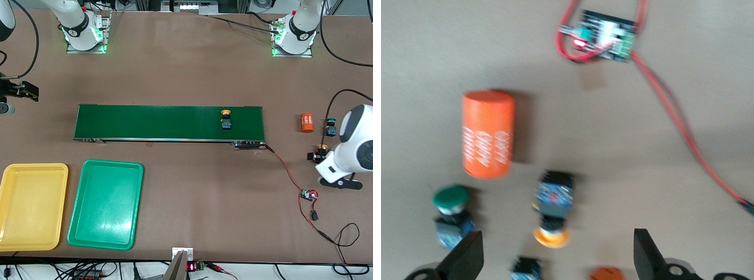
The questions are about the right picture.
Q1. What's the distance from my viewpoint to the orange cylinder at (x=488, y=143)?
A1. 0.245 metres

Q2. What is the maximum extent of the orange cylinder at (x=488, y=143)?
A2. 0.088 metres

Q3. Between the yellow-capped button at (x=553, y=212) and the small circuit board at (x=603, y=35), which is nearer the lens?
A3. The small circuit board

